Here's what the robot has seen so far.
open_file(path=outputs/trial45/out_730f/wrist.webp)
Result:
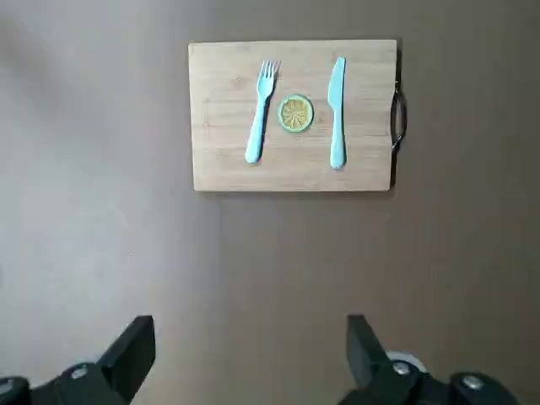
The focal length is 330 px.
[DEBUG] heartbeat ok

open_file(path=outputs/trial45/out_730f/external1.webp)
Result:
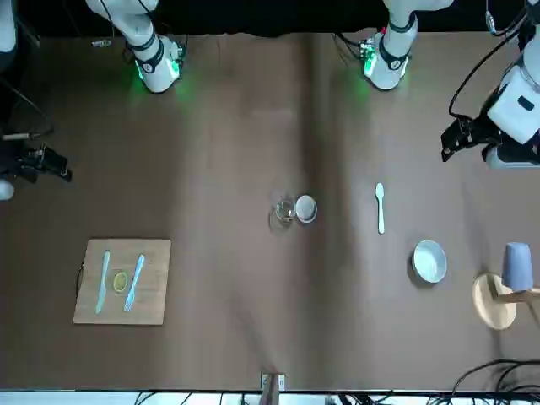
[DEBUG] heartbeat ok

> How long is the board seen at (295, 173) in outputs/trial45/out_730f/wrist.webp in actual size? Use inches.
14.0in
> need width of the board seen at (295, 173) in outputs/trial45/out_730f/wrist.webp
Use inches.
9.5in
